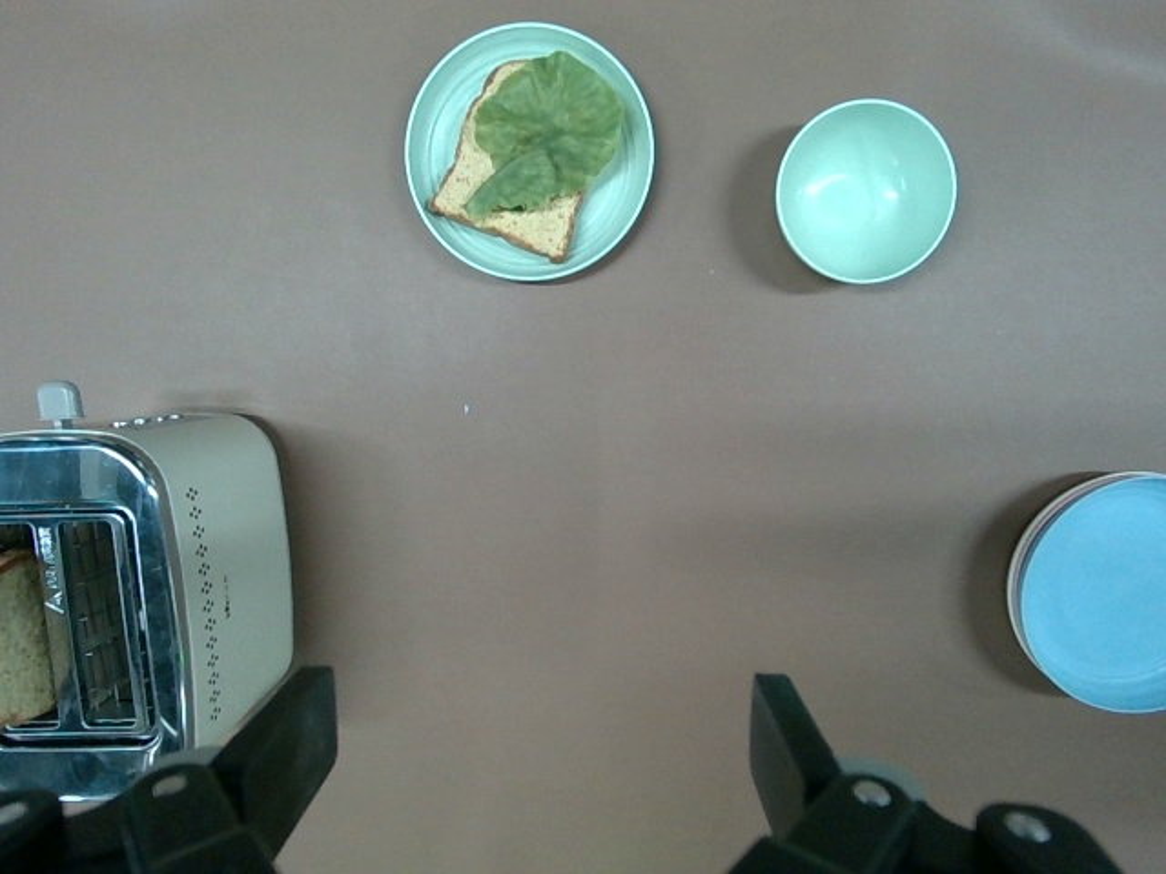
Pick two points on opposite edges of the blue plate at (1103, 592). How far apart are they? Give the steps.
Real size ≈ 19.4 cm
Opposite edges: (1085, 481), (1085, 703)
Size in the image = 703 − 481 = 222 px
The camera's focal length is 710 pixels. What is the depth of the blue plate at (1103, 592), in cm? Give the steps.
Depth = focal length × real size ÷ size in the image = 710 × 19.4 ÷ 222 = 62.0 cm
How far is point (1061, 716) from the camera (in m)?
0.627
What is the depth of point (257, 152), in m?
0.586
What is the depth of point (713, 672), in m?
0.630
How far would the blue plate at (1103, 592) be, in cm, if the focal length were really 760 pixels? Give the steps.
Depth = focal length × real size ÷ size in the image = 760 × 19.4 ÷ 222 = 66.4 cm
